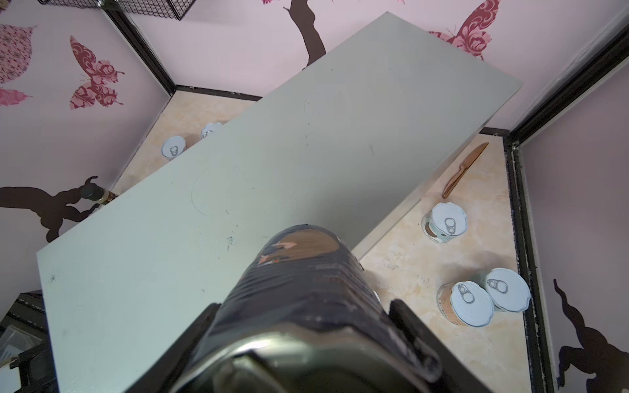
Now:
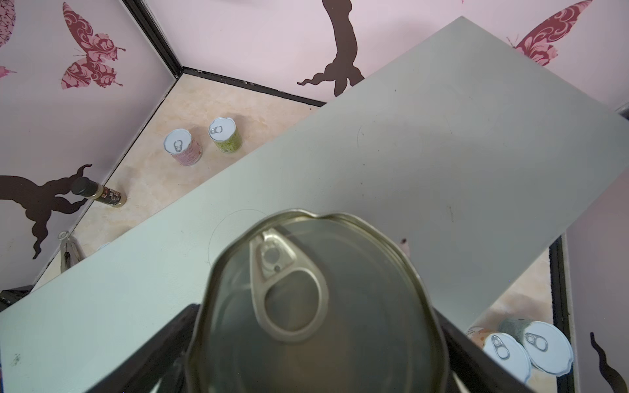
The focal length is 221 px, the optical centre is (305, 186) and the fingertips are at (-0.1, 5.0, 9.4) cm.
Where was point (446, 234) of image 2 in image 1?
[366, 165]
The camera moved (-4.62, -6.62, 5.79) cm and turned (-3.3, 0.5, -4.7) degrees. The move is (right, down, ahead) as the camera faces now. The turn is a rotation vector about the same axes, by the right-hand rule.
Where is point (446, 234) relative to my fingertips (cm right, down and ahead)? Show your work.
In image 1: (366, 165)
Lens distortion: small
With the camera's turn undone = (366, 165) rotated by (3.3, -0.5, 4.7) degrees = (366, 157)
Parallax in x = 366 - 446 = -80 px
Pixels from centre = 366 - 305 = 61 px
Depth = (focal length × move right - pixels from centre × move ahead) / parallax = (221 × (-4.62) - 61 × 5.79) / (-80) = (-1021.02 - 353.19) / (-80) = -1374.21 / (-80) = 17.2 cm
Right of the camera ≈ 11.0 cm
Down from the camera ≈ 3.5 cm
Offset = (right, down, depth) - fingertips = (11.0, 3.5, 17.2) - (-0.1, 5.0, 9.4) = (11.1, -1.5, 7.8) cm
Would closing now pinch that exact spot? no
